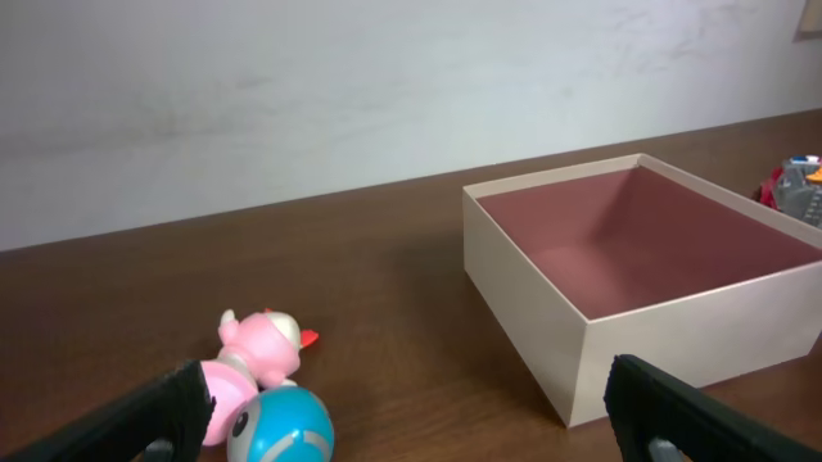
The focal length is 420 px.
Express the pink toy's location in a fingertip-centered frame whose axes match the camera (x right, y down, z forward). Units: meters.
-0.107, 0.046, 0.209
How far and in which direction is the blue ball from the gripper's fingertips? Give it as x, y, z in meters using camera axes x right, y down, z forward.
-0.069, 0.073, 0.125
